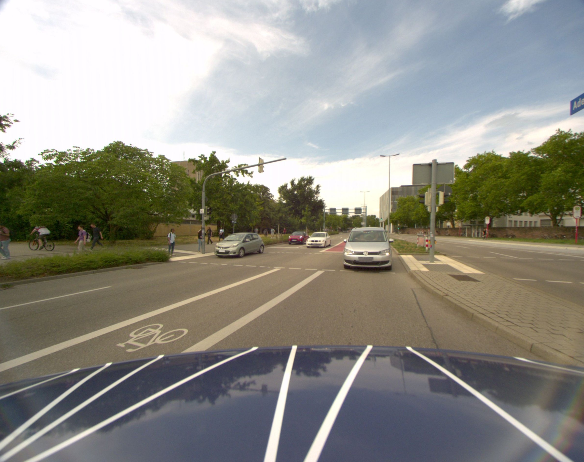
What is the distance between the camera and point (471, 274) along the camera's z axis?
25.3 feet

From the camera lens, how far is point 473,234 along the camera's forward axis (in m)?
42.8

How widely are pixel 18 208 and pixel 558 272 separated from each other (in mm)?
18497

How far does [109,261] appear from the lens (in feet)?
31.0

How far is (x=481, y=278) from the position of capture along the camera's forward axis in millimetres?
6592

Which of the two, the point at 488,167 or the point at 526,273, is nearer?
the point at 526,273

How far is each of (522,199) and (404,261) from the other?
46.9 meters

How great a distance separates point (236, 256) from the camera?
1285cm

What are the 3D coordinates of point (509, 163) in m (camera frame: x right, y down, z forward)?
(37.05, -11.54, 37.60)

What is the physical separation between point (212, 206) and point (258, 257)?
16.7 metres

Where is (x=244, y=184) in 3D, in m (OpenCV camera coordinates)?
(-6.45, -6.25, 30.30)

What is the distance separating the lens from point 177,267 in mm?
10733

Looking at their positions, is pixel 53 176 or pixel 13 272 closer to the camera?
pixel 13 272

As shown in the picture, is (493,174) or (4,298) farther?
(493,174)

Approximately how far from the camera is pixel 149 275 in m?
8.76

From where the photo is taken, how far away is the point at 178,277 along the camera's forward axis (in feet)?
27.9

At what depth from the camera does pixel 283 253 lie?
16.3m

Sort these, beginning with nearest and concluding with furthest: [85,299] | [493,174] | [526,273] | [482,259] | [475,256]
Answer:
[85,299] → [526,273] → [482,259] → [475,256] → [493,174]

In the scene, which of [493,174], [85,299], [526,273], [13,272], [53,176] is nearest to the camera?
[85,299]

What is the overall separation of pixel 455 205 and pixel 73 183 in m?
65.3

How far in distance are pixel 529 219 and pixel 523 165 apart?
35.6 meters

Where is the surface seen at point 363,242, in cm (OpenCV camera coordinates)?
(305, 51, 941)

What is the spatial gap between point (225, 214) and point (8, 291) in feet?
78.5
